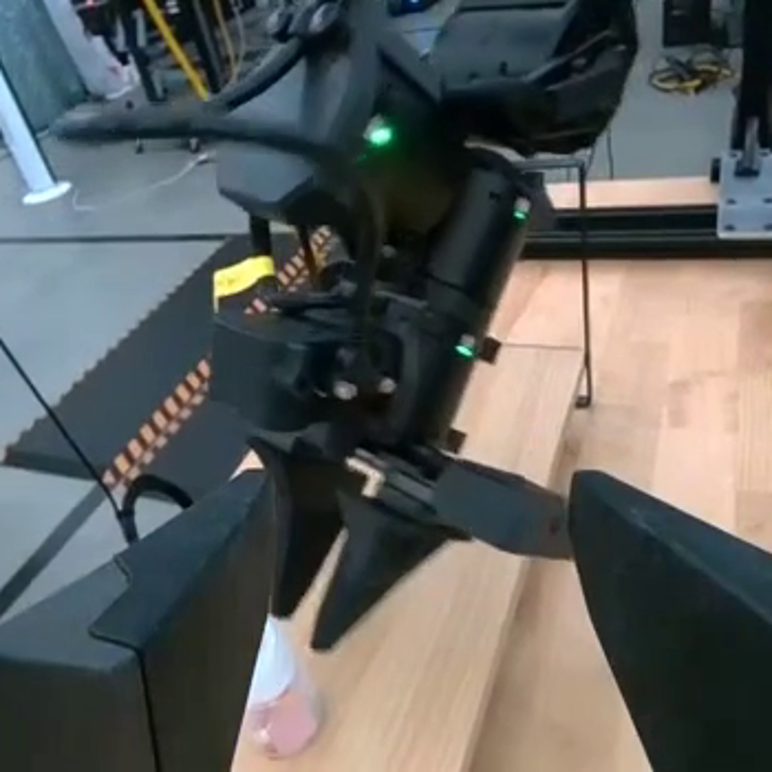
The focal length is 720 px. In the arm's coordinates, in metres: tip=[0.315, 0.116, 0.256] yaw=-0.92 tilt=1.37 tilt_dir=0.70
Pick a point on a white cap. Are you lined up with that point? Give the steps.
White cap: at (272, 676)
Spot straight below the gripper: below the image
Offset right in the image ~ -0.078 m
Offset up in the image ~ 0.094 m
Image right, in the arm's axes = (cos(yaw), sin(yaw)) = (cos(-0.92), sin(-0.92)) = (0.606, -0.796)
Image up, in the arm's axes = (-sin(yaw), cos(yaw)) = (0.796, 0.606)
Move = offset right * image right + offset up * image up = -0.078 * (0.606, -0.796) + 0.094 * (0.796, 0.606) = (0.028, 0.119) m
Goal = tip + move = (0.315, 0.116) + (0.028, 0.119) = (0.343, 0.235) m
Length of the move = sqrt(0.028**2 + 0.119**2) = 0.122 m
Lined up (within 0.02 m)? 0.122 >= 0.02, so no
